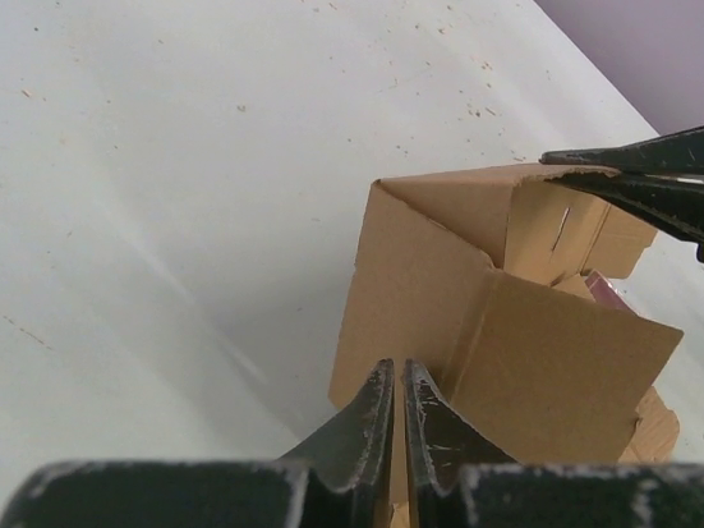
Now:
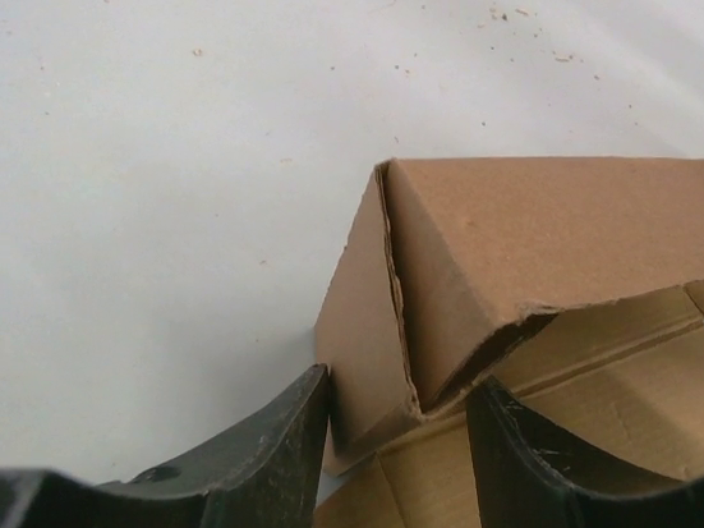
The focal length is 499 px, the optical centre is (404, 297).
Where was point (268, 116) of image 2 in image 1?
[301, 177]
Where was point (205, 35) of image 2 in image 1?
[246, 91]
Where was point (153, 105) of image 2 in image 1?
[207, 153]
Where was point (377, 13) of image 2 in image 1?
[383, 93]
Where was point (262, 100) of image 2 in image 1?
[295, 161]
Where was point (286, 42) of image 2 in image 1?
[313, 109]
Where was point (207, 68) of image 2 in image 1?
[250, 124]
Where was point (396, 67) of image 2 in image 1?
[398, 146]
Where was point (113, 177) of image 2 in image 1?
[177, 216]
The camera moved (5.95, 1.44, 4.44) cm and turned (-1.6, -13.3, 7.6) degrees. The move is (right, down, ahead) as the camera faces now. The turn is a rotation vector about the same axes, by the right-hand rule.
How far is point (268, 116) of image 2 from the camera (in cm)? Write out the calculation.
Match in image 1: (301, 177)
Lens distortion: small
Without the rotation = (301, 177) rotated by (1.6, 13.3, -7.6) degrees = (402, 172)
Shift in x = 402 - 268 = 134 px
Pixels from centre = 402 - 404 = -2 px
Depth = (focal length × move right - pixels from centre × move ahead) / shift = (499 × 5.95 - (-2) × 4.44) / 134 = (2969.05 - (-8.88)) / 134 = 2977.93 / 134 = 22.2 cm
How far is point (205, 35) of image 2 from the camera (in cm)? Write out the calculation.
Match in image 1: (246, 91)
Lens distortion: small
Without the rotation = (246, 91) rotated by (1.6, 13.3, -7.6) degrees = (340, 100)
Shift in x = 340 - 205 = 135 px
Pixels from centre = 340 - 404 = -64 px
Depth = (focal length × move right - pixels from centre × move ahead) / shift = (499 × 5.95 - (-64) × 4.44) / 135 = (2969.05 - (-284.16)) / 135 = 3253.21 / 135 = 24.1 cm
